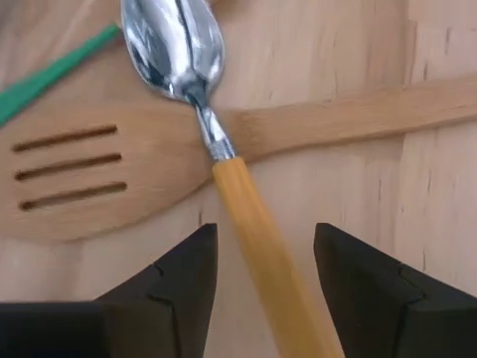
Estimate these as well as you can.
<question>If the image is turned a quarter turn counterclockwise, does the spoon at (174, 39) end up lower or higher than the orange handle at (301, 338)?</question>
<answer>Lower.</answer>
<question>If you stood behind the lens, would the slotted wooden spatula at (85, 165) be on your right compared to the orange handle at (301, 338)?</question>
<answer>No.</answer>
<question>Which one, the spoon at (174, 39) or the slotted wooden spatula at (85, 165), is not the leftmost of the two?</question>
<answer>The spoon.</answer>
